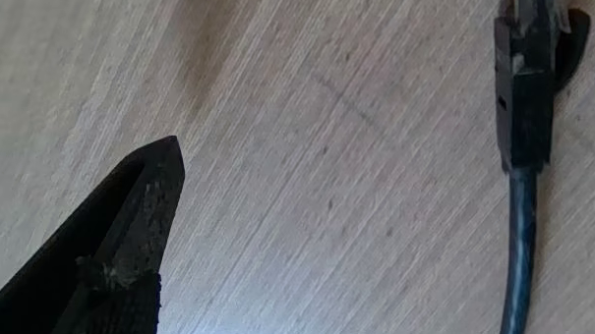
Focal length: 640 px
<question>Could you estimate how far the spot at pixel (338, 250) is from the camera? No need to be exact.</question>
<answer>15 cm.</answer>
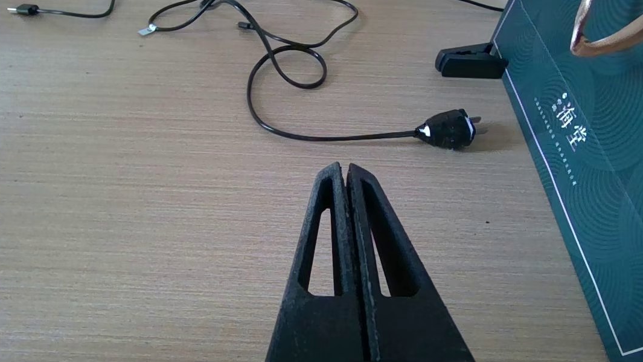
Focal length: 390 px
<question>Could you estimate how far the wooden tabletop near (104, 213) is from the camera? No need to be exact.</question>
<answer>29 cm.</answer>
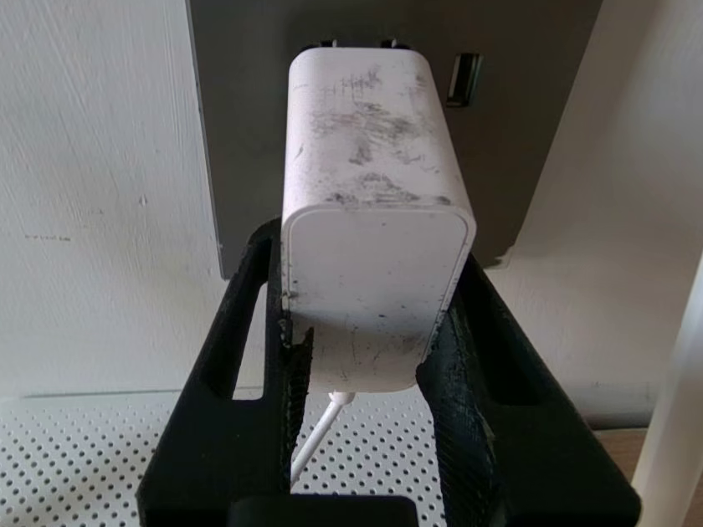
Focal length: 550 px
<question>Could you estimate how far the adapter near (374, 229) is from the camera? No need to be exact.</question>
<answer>8 cm.</answer>
